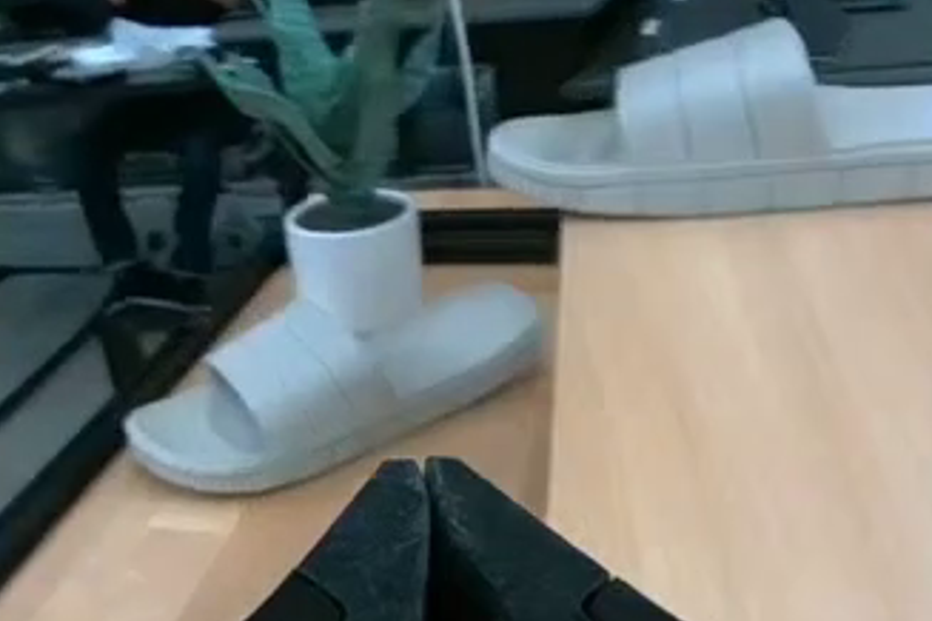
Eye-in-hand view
In this picture, how far from the camera is the light grey slide @ column 725, row 135? Tell me briefly.
About 371 millimeters.
Tell me how far into the scene the small potted plant @ column 340, row 98 sits, measured from the camera. Tell me briefly.
Roughly 597 millimeters from the viewpoint.
Distance of the strap @ column 309, row 385 from the lens? Answer in a sentence.
The depth is 504 millimeters.
